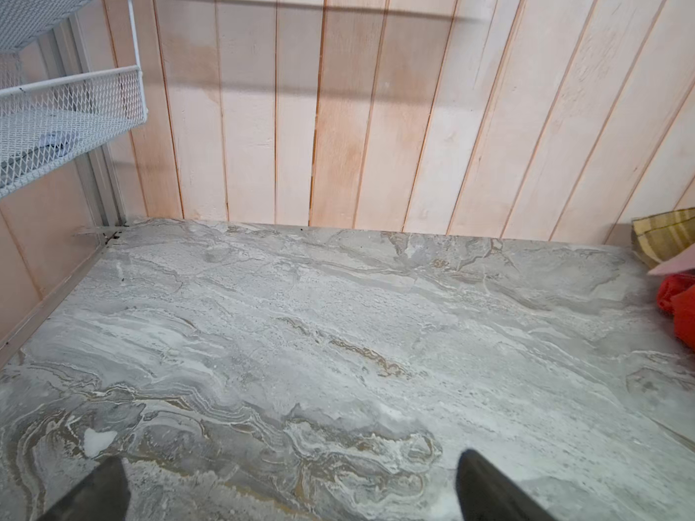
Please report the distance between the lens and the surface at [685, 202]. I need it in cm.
52.8 cm
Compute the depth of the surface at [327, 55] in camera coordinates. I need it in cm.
39.4 cm
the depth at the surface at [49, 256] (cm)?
33.7 cm
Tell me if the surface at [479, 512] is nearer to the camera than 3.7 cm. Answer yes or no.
No
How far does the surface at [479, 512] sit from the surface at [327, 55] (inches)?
16.4 in
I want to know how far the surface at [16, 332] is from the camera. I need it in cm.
28.7 cm
